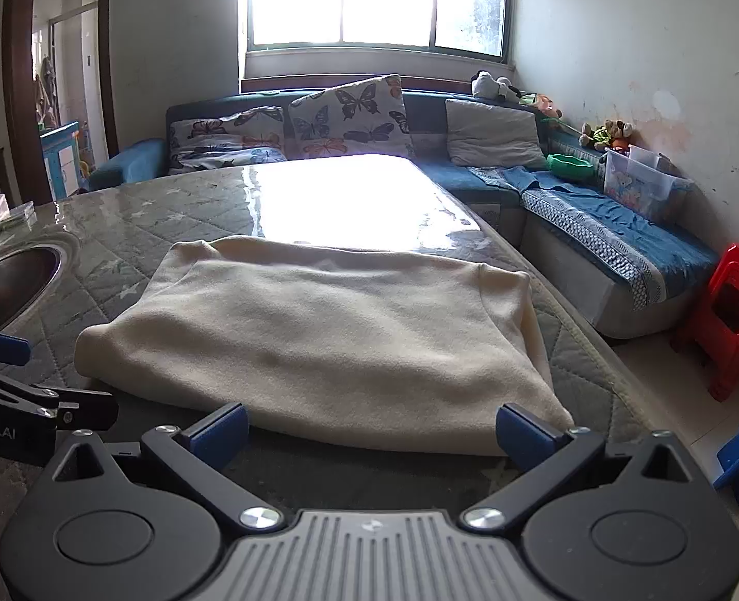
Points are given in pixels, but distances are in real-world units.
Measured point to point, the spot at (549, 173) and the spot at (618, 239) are 811 mm apart.
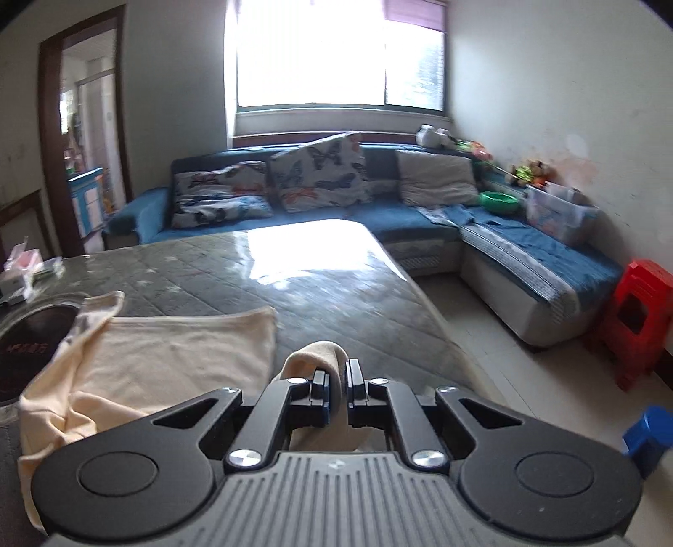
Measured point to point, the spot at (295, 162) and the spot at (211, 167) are 572 mm apart.
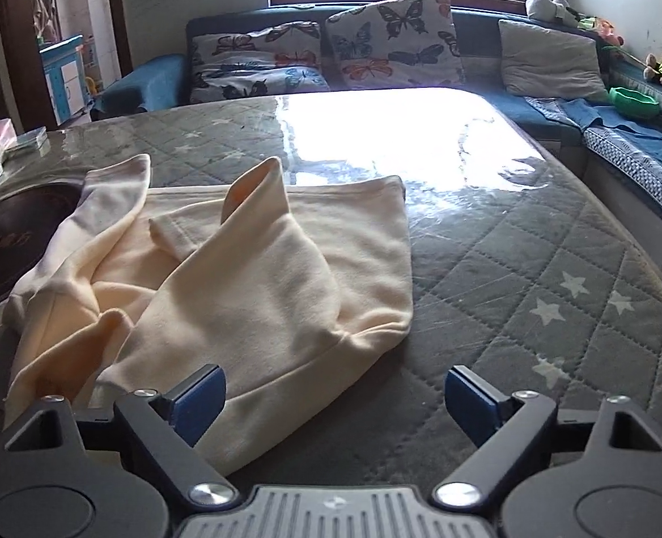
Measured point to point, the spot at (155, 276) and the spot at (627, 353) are 319 mm apart.
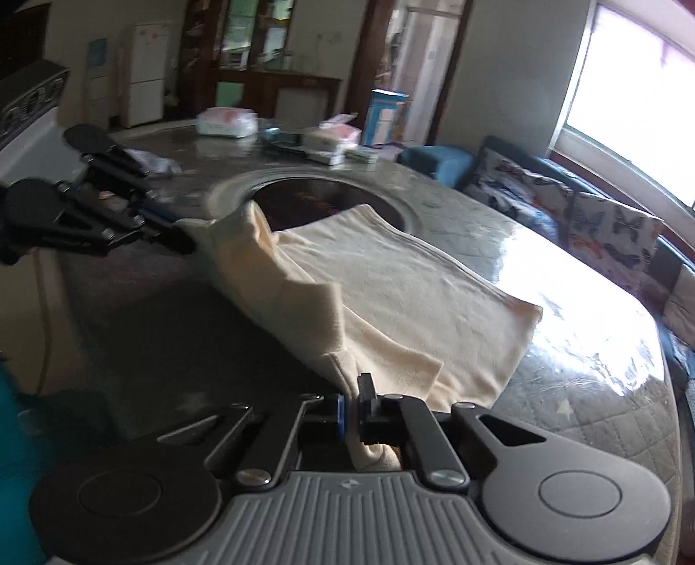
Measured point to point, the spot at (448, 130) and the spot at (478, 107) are 283 mm apart.
